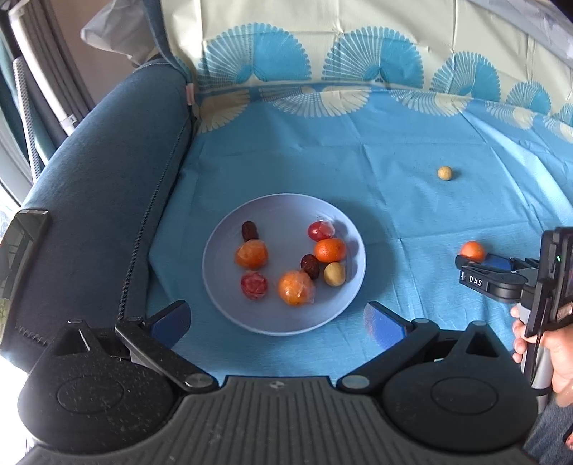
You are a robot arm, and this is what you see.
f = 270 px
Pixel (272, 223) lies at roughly 36.4 cm from the camera.
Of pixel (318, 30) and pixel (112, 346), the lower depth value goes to pixel (112, 346).
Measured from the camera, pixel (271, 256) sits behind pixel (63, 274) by 13.2 cm.
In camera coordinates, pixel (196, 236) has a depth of 37.5 cm.
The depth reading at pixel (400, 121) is 49.7 cm.
